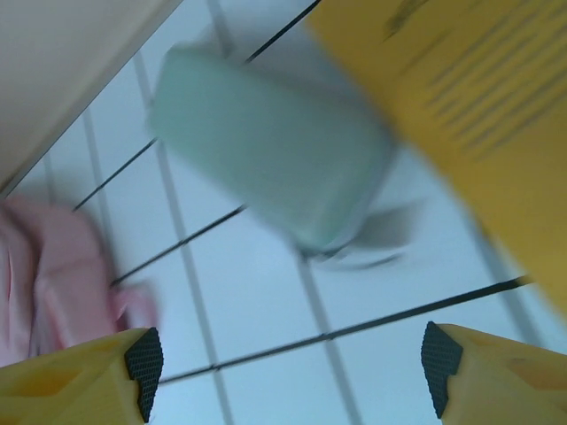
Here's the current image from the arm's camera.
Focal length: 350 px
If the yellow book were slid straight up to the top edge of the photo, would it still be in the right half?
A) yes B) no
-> A
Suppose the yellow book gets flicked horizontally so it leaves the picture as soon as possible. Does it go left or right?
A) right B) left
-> A
